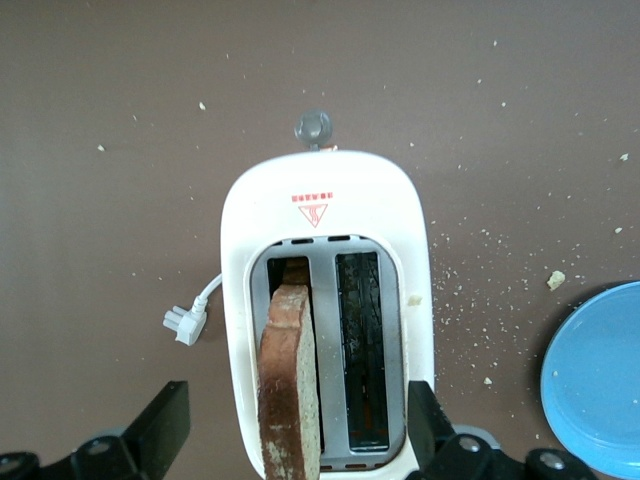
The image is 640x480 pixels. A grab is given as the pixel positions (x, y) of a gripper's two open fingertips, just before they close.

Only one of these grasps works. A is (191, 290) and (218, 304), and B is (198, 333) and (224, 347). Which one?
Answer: A

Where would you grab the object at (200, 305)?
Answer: [[166, 296], [218, 319]]

